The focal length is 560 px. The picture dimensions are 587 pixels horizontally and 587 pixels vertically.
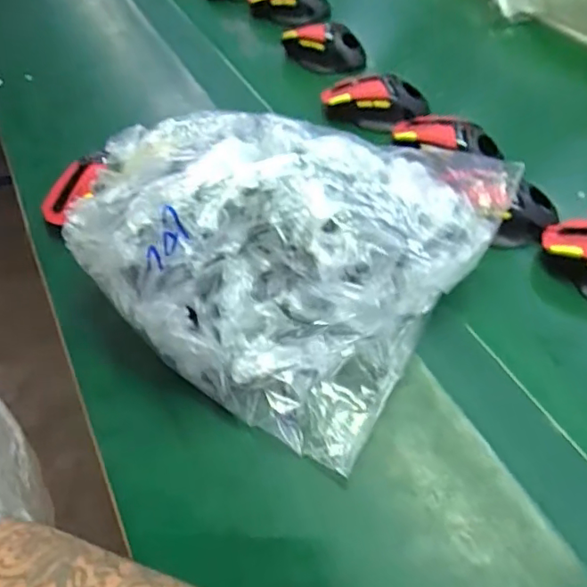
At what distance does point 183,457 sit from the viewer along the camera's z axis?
40.8 centimetres

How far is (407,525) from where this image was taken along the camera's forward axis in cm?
36.3

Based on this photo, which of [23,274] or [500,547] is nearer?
[500,547]

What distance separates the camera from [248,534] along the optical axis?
36.9 cm

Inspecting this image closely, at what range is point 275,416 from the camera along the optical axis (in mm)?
407

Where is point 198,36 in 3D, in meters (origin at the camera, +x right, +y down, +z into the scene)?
(-0.145, -0.388, 0.871)

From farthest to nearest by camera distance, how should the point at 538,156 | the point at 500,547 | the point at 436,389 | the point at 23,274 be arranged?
the point at 23,274
the point at 538,156
the point at 436,389
the point at 500,547

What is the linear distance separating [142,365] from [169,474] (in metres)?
0.091

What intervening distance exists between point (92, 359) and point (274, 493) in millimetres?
191

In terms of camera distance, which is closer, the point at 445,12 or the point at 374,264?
the point at 374,264

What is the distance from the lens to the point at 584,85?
2.400ft

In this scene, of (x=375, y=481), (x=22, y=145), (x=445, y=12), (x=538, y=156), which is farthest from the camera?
(x=445, y=12)

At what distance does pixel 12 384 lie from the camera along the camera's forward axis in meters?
1.238

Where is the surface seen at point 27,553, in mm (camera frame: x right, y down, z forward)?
(-153, 150, 314)

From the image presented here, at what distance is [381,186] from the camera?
44.6cm

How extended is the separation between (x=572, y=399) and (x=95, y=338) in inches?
14.96

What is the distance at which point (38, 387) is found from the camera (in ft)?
4.045

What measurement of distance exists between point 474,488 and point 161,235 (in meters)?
0.280

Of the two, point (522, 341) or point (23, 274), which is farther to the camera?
point (23, 274)

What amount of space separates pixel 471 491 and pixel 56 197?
46.7 cm

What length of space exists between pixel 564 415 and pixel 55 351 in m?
1.187

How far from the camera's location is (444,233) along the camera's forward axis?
17.76 inches

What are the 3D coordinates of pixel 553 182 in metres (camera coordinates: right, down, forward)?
(0.357, -0.152, 0.794)
